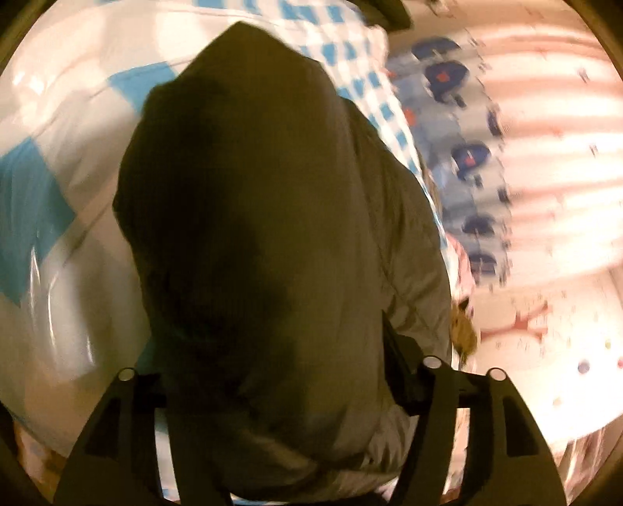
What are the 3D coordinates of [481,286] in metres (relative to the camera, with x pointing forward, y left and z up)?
(1.421, -1.268, -0.245)

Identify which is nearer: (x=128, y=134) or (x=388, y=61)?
(x=128, y=134)

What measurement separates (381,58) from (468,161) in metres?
0.586

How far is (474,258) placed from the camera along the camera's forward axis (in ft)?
4.245

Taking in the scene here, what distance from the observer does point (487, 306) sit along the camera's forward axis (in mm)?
1530

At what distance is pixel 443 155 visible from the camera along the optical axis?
0.879 meters

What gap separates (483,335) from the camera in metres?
1.423

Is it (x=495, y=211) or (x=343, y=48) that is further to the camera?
(x=495, y=211)

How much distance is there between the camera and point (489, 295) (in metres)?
1.450

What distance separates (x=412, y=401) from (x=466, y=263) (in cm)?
162.3

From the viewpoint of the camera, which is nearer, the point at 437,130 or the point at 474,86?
the point at 474,86

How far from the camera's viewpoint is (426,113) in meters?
0.809

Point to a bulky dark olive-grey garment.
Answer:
(249,217)

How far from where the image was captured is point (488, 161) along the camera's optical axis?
81.2 cm

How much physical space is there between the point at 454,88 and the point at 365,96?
52.8 centimetres

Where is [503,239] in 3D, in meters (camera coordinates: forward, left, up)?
(1.066, -1.143, 0.080)

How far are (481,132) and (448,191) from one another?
0.354m

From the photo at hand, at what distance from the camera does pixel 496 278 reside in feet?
4.291
